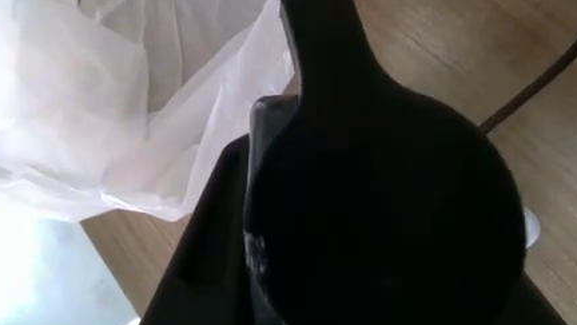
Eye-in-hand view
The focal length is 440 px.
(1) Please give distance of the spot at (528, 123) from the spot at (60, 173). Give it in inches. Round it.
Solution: 10 inches.
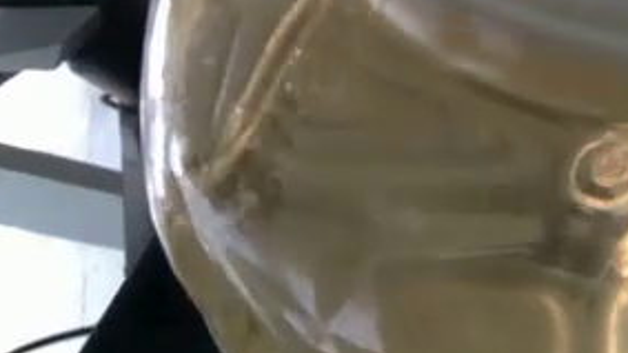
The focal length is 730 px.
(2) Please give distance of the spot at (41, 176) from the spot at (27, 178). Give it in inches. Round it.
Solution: 1 inch.
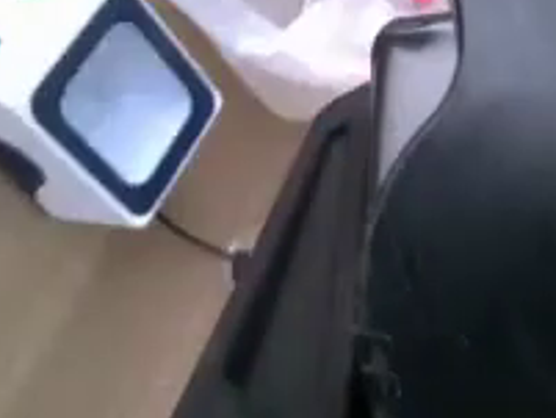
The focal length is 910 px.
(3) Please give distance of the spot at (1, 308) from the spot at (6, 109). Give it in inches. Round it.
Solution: 5 inches.
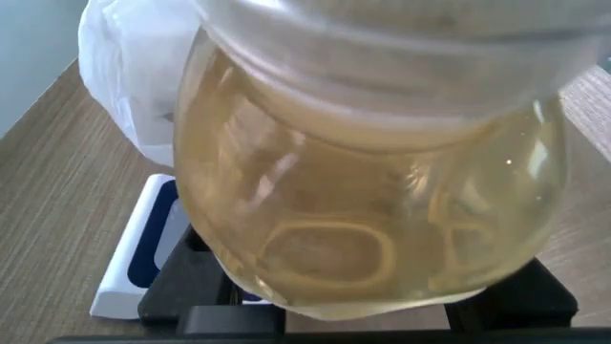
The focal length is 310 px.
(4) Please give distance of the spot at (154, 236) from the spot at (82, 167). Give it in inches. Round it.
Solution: 5 inches.
